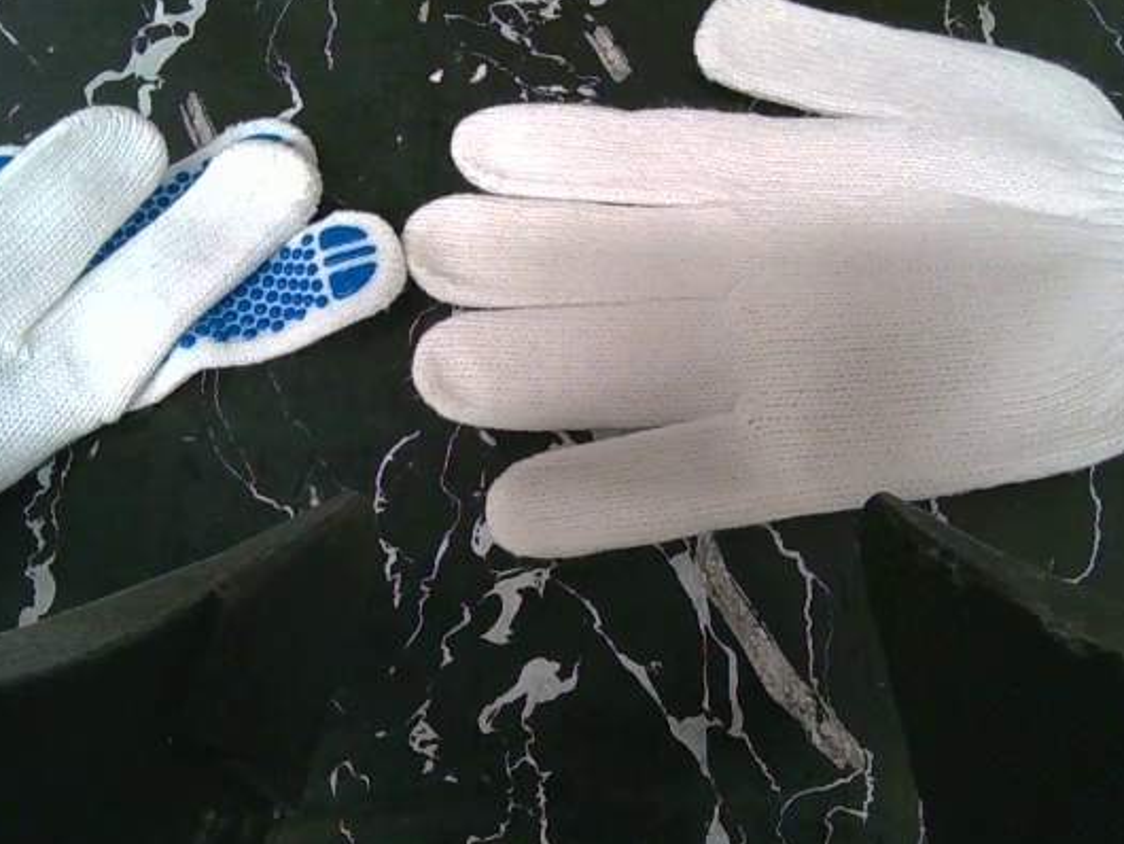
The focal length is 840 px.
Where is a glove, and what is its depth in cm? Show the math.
Location: (94, 251)
Opposite edges: (49, 129), (177, 385)
Span in the image = sqrt((177 - 49)**2 + (385 - 129)**2) = 286 px
Physical span ~ 6.3 cm
Distance = focal length * physical span / span in the image = 840 * 6.3 / 286 = 18.5 cm
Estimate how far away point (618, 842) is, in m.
0.166
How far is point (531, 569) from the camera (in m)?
0.185
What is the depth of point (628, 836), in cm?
16.6
